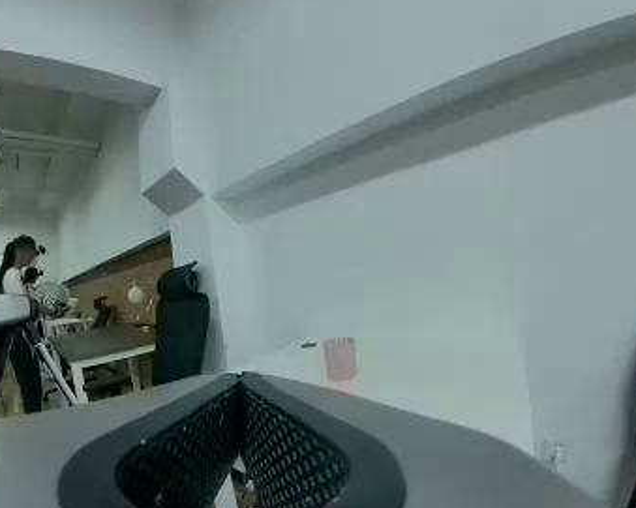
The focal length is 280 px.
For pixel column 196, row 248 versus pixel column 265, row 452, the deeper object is pixel column 196, row 248.
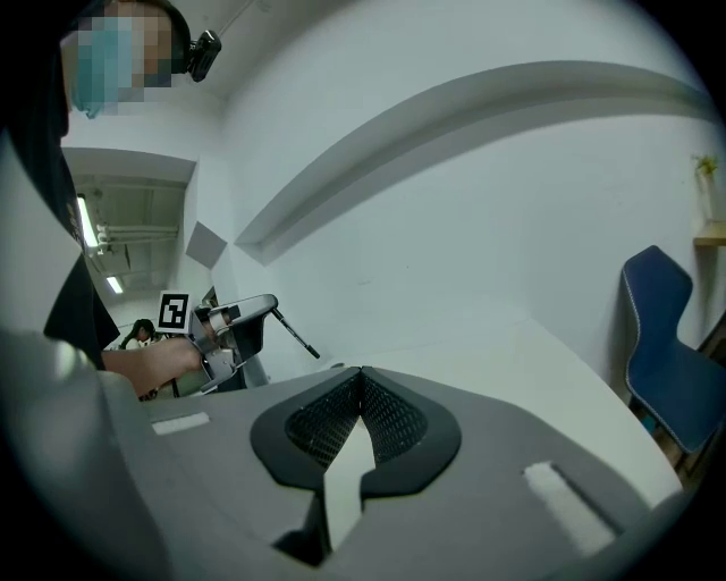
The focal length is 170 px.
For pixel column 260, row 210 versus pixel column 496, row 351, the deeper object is pixel column 260, row 210.
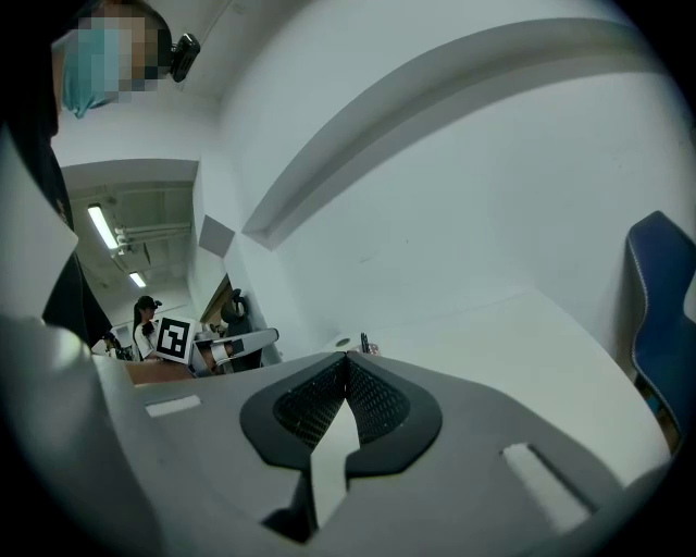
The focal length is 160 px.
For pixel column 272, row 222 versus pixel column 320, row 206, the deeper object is pixel column 272, row 222.
